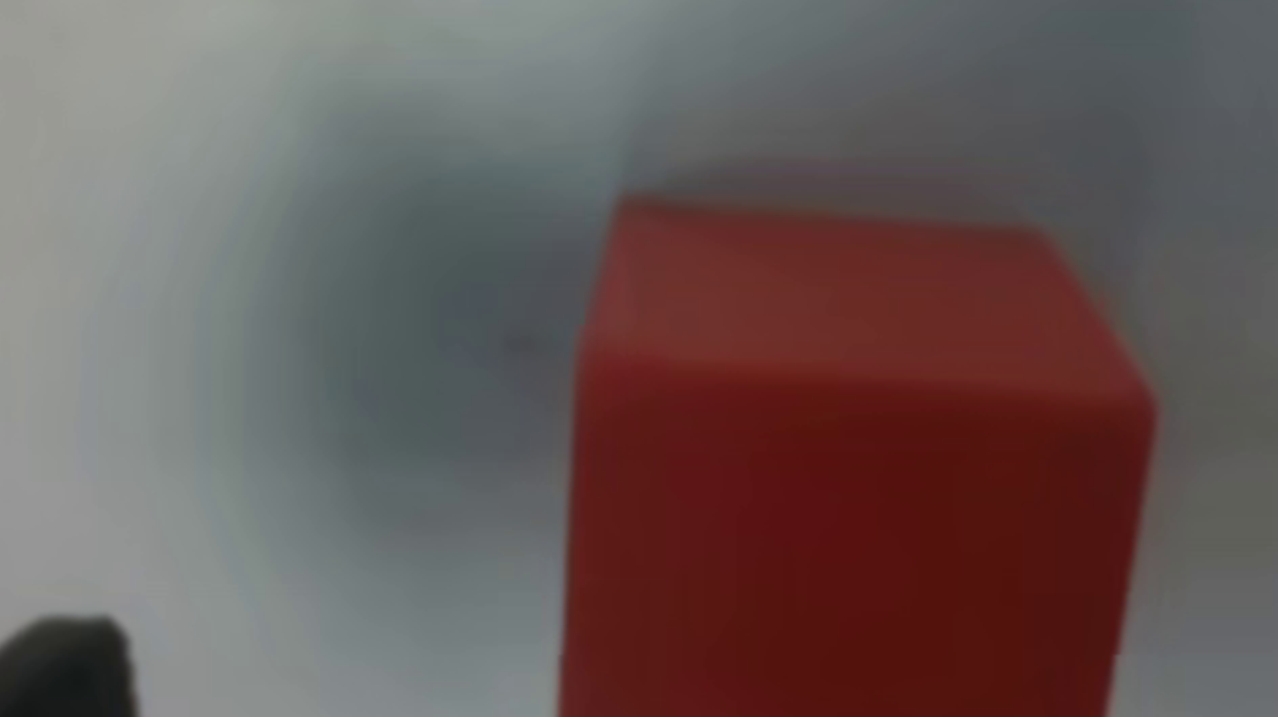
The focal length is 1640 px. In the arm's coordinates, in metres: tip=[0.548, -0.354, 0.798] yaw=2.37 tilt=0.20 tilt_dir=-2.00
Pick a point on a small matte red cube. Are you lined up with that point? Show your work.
Small matte red cube: at (840, 553)
Spot straight below the gripper: (705, 677)
Error right in the picture ≈ 0.009 m
Error up in the picture ≈ 0.010 m
Picture right, in the arm's axes = (cos(yaw), sin(yaw)) = (cos(2.37), sin(2.37)) = (-0.717, 0.697)
Picture up, in the arm's axes = (-sin(yaw), cos(yaw)) = (-0.697, -0.717)
Move = error right × picture right + error up × picture up = 0.009 × (-0.717, 0.697) + 0.010 × (-0.697, -0.717) = (-0.013, -0.001) m
Target = tip + move = (0.548, -0.354) + (-0.013, -0.001) = (0.535, -0.355) m
Length of the move = √((-0.013)² + (-0.001)²) = 0.013 m
Lined up (within 0.02 m)? 0.013 < 0.02, so yes
